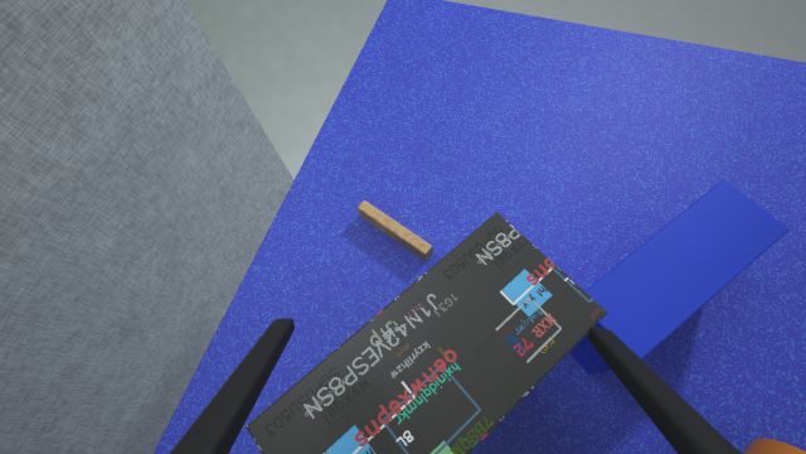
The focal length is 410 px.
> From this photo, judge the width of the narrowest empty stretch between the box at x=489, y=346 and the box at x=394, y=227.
1.9 inches
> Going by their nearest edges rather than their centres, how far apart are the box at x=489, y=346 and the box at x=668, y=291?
1.3 inches
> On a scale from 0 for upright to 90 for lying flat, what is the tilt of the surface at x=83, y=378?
0 degrees
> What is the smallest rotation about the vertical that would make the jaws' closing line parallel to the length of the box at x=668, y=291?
37 degrees
